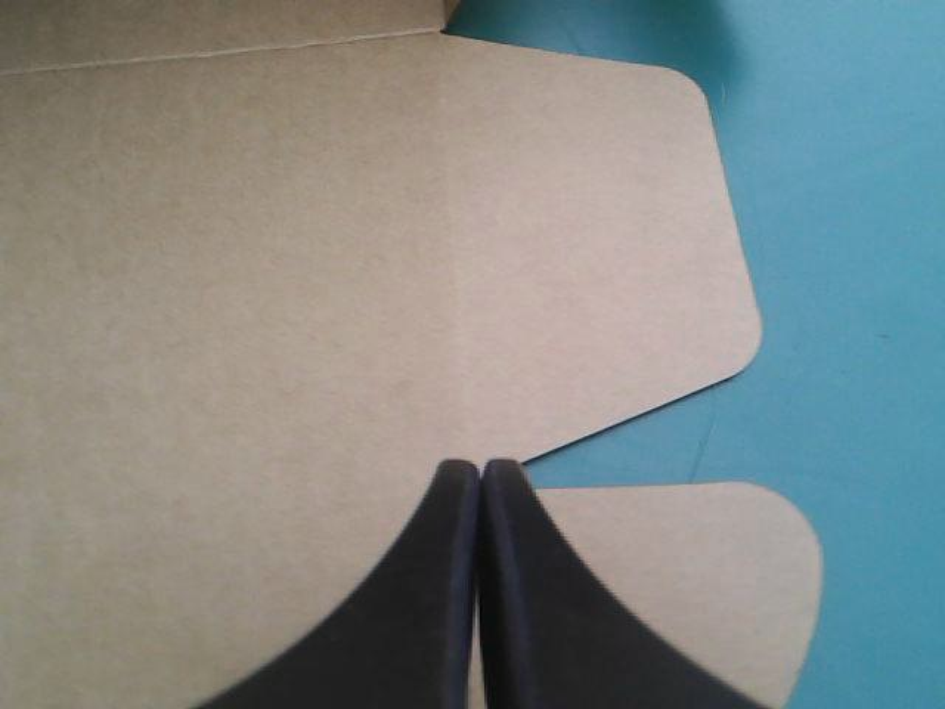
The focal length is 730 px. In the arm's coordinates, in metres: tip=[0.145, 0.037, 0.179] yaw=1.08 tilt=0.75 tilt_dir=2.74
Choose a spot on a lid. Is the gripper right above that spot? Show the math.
Lid: at (296, 265)
Spot straight below the gripper: (500, 556)
Gap right in the picture ≈ -0.068 m
Gap up in the picture ≈ 0.091 m
Picture right, in the arm's axes = (cos(yaw), sin(yaw)) = (cos(1.08), sin(1.08)) = (0.471, 0.882)
Picture up, in the arm's axes = (-sin(yaw), cos(yaw)) = (-0.882, 0.471)
Move = gap right * picture right + gap up * picture up = -0.068 * (0.471, 0.882) + 0.091 * (-0.882, 0.471) = (-0.112, -0.017) m
New position = tip + move = (0.145, 0.037) + (-0.112, -0.017) = (0.033, 0.020) m
Distance to move = sqrt((-0.112)^2 + (-0.017)^2) = 0.113 m
Lined up (within 0.02 m)? 0.113 >= 0.02, so no
